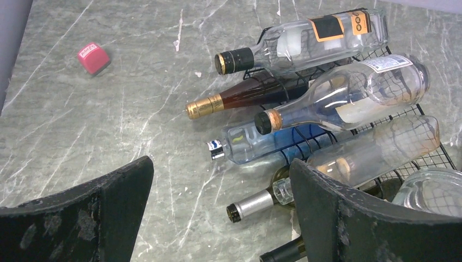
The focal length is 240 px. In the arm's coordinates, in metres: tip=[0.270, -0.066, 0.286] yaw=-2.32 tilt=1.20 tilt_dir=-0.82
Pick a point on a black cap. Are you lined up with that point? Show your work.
Black cap: pixel (262, 120)
Spot straight below the gripper: (196, 189)
Gap right in the image ≈ 0.066 m
Gap up in the image ≈ 0.072 m
Image right, in the arm's axes = (cos(yaw), sin(yaw)) = (cos(-2.32), sin(-2.32)) = (-0.681, -0.732)
Image up, in the arm's axes = (-sin(yaw), cos(yaw)) = (0.732, -0.681)
Move = gap right * image right + gap up * image up = 0.066 * (-0.681, -0.732) + 0.072 * (0.732, -0.681) = (0.008, -0.097) m
New position = tip + move = (0.270, -0.066) + (0.008, -0.097) = (0.278, -0.163) m
Length of the move = sqrt(0.008^2 + (-0.097)^2) = 0.097 m
Lined up (within 0.02 m)? 0.097 >= 0.02, so no
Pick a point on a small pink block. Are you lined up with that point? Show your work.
Small pink block: pixel (92, 55)
Spot straight below the gripper: (196, 189)
Gap right in the image ≈ -0.190 m
Gap up in the image ≈ 0.211 m
Image right, in the arm's axes = (cos(yaw), sin(yaw)) = (cos(-2.32), sin(-2.32)) = (-0.681, -0.732)
Image up, in the arm's axes = (-sin(yaw), cos(yaw)) = (0.732, -0.681)
Move = gap right * image right + gap up * image up = -0.190 * (-0.681, -0.732) + 0.211 * (0.732, -0.681) = (0.284, -0.005) m
New position = tip + move = (0.270, -0.066) + (0.284, -0.005) = (0.554, -0.071) m
Length of the move = sqrt(0.284^2 + (-0.005)^2) = 0.284 m
Lined up (within 0.02 m)? 0.284 >= 0.02, so no
